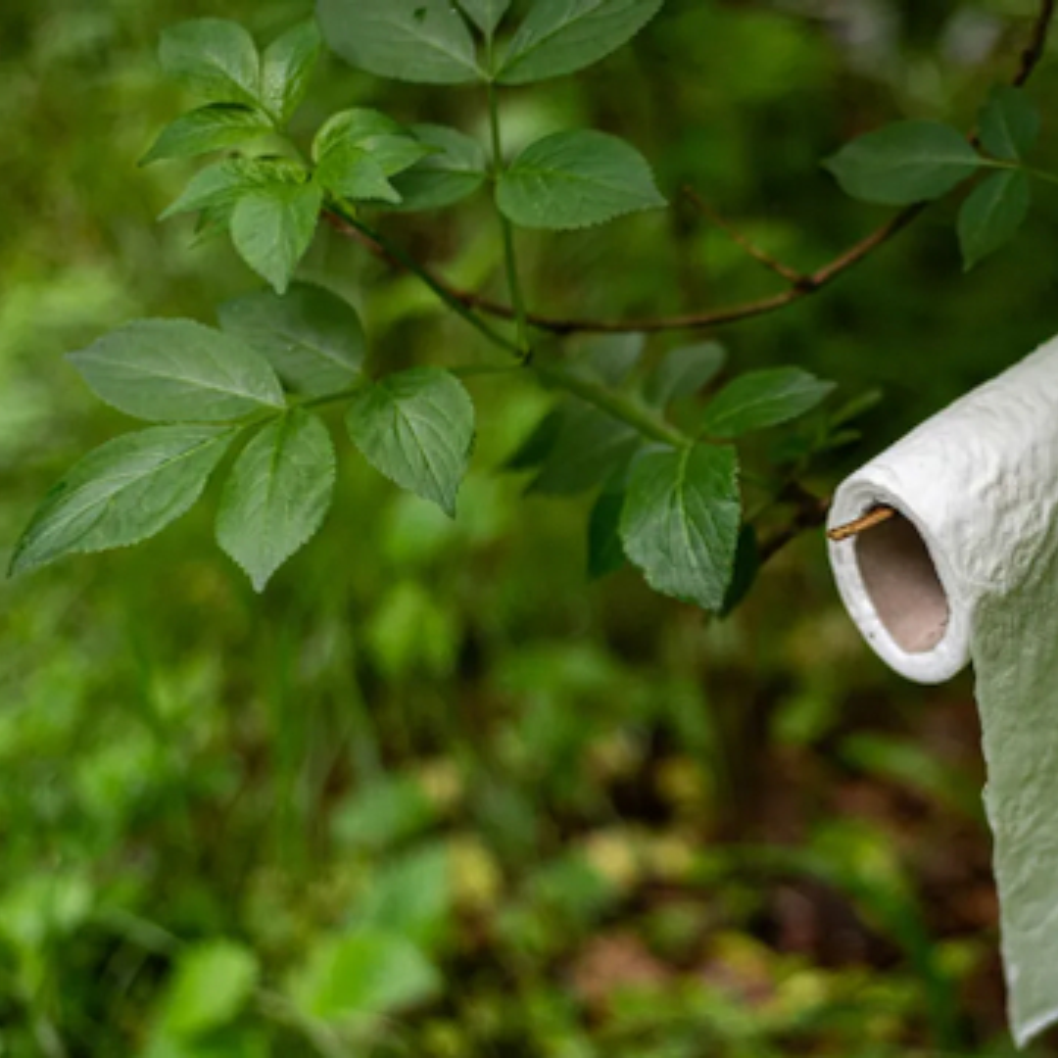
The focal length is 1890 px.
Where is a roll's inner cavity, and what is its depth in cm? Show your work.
Position in the image: (903, 583)
Opposite edges: (880, 524), (927, 650)
Apparent size = sqrt((927 - 880)^2 + (650 - 524)^2) = 134 px
Actual size ≈ 4.0 cm
Depth = focal length * actual size / apparent size = 1890 * 4.0 / 134 = 56.4 cm
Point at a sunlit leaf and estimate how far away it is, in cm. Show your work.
Position in the image: (121, 492)
Opposite edges: (13, 556), (233, 430)
Apparent size = sqrt((233 - 13)^2 + (556 - 430)^2) = 254 px
Actual size ≈ 7.3 cm
Depth = focal length * actual size / apparent size = 1890 * 7.3 / 254 = 54.3 cm
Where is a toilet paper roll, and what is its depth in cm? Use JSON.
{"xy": [1053, 645], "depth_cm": 57.8}
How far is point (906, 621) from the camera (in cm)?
55.8
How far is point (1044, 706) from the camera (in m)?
0.583
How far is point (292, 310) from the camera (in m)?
0.607
